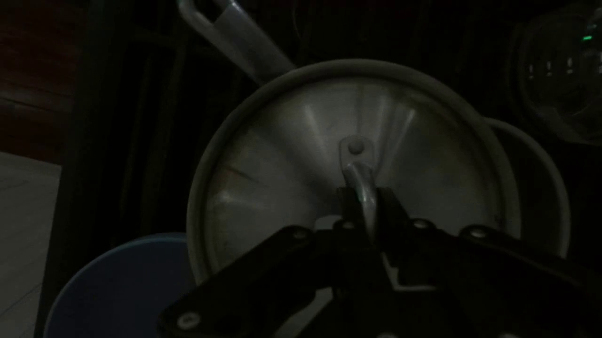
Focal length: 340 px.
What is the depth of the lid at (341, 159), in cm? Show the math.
True span: about 16.8 cm
Endpoints: (194, 180), (495, 138)
Apparent span = sqrt((495 - 194)^2 + (180 - 138)^2) = 304 px
Distance = focal length * true span / apparent span = 340 * 16.8 / 304 = 18.8 cm
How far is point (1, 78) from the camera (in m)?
1.19
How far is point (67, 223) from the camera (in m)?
0.31
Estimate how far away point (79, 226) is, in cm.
30.9
